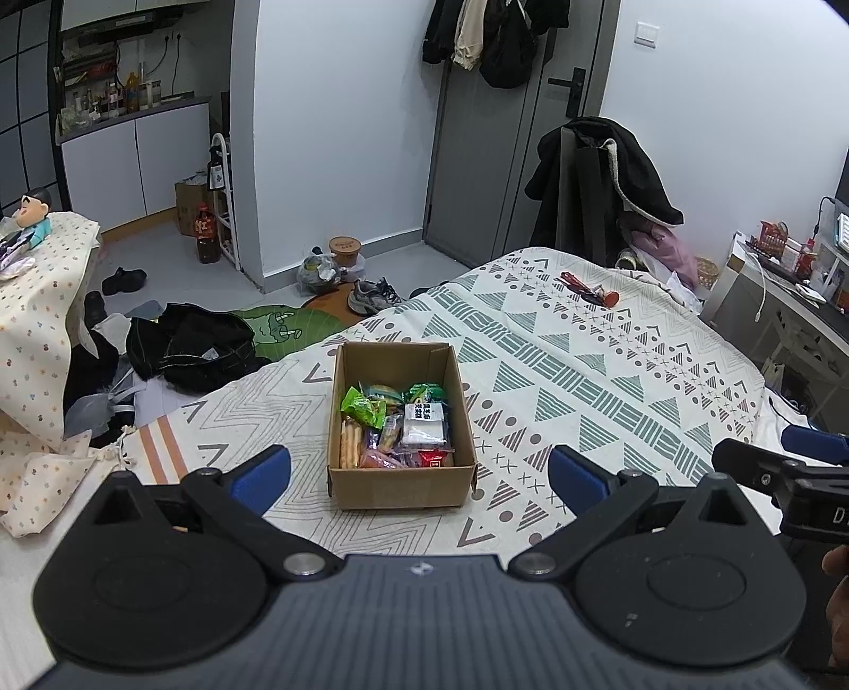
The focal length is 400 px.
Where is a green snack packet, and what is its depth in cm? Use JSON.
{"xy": [370, 413], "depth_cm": 49.2}
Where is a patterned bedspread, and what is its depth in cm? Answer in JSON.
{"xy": [635, 384], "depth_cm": 64.6}
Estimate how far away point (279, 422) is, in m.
0.526
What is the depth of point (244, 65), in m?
1.027
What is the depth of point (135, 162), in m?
1.729
